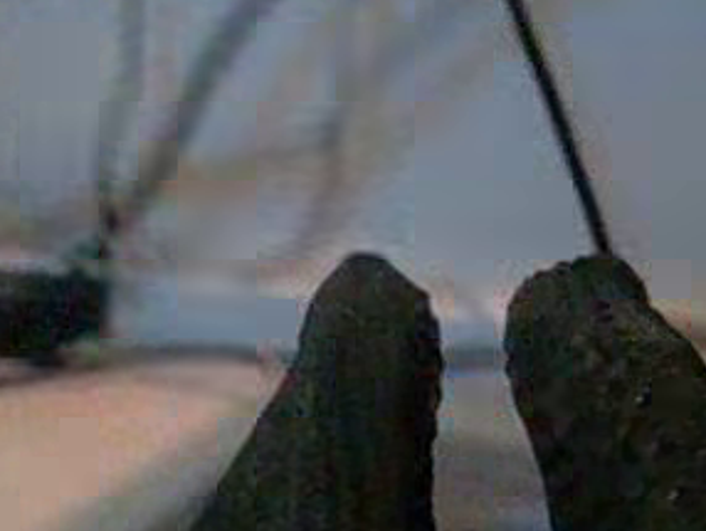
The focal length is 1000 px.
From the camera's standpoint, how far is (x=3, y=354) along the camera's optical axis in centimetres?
46.3

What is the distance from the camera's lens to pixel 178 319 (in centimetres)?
46.6

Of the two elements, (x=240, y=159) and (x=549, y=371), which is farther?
(x=240, y=159)

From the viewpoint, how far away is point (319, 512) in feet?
0.215

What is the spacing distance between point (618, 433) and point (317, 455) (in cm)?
2.2

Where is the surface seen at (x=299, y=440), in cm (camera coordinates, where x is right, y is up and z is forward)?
(-0.4, -1.2, 7.2)

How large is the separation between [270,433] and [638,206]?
322mm

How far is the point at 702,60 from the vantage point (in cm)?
35.2

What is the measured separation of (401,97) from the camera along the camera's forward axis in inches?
15.78

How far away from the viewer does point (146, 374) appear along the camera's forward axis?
17.08 inches

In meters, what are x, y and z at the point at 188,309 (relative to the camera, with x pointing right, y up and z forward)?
(-0.075, -0.020, 0.465)

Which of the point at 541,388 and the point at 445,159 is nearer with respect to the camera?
the point at 541,388

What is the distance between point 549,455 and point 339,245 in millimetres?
354

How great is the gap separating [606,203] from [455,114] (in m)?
0.069

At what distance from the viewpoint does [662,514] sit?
6.5cm

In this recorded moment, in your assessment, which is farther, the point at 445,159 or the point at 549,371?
the point at 445,159

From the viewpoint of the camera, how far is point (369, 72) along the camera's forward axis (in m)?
0.403

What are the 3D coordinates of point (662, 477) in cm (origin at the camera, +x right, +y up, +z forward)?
(2.1, -1.4, 6.7)

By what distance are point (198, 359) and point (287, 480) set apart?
0.382 metres

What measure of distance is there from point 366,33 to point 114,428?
0.183 meters

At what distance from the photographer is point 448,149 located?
399 mm
